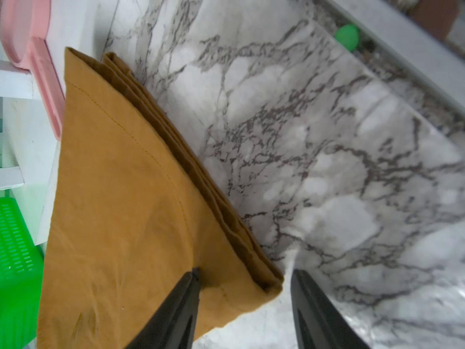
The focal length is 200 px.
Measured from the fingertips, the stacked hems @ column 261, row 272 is 0.9 cm away.
